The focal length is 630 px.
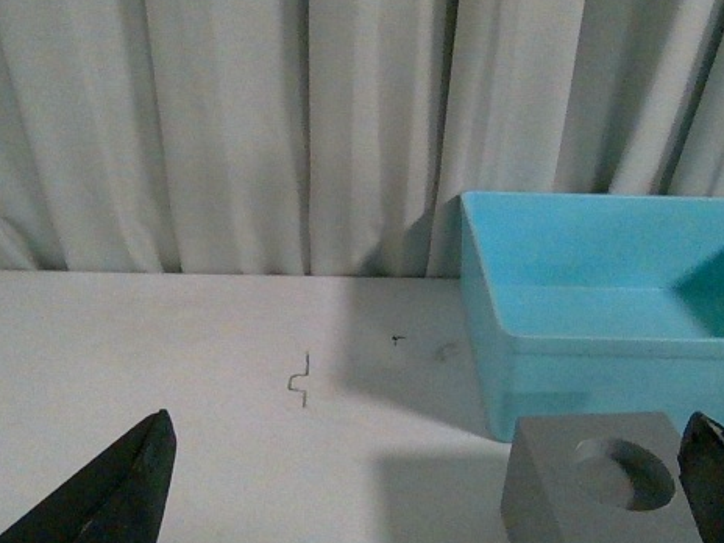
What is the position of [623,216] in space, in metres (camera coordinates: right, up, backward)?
(0.251, 0.053, -0.600)

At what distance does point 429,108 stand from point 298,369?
9.97 inches

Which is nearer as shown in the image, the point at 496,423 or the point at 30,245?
the point at 496,423

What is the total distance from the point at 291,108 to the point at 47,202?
0.822 feet

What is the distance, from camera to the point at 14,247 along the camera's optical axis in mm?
622

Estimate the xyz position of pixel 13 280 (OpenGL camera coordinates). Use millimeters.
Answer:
(-354, -9, -627)

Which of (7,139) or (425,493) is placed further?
(7,139)

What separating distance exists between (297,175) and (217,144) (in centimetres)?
7.8

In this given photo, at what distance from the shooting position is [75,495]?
7.7cm

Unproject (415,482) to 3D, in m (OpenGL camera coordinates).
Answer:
(0.037, -0.145, -0.422)

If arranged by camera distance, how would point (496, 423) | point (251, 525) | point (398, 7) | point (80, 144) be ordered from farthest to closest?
point (80, 144) > point (398, 7) > point (496, 423) > point (251, 525)

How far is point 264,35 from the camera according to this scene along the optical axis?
0.520 meters

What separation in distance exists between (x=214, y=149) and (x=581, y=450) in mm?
399

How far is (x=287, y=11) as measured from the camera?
51.4 cm

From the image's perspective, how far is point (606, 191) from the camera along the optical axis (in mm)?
616

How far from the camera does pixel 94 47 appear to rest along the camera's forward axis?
1.691 feet

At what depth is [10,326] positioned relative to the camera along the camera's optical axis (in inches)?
22.02

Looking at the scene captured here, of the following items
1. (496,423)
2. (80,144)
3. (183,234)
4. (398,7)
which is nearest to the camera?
(496,423)

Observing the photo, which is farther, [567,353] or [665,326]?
[665,326]

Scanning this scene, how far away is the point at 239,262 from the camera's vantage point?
0.638 metres

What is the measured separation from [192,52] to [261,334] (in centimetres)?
24.7

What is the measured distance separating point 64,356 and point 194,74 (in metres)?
0.264

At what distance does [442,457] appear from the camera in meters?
0.440
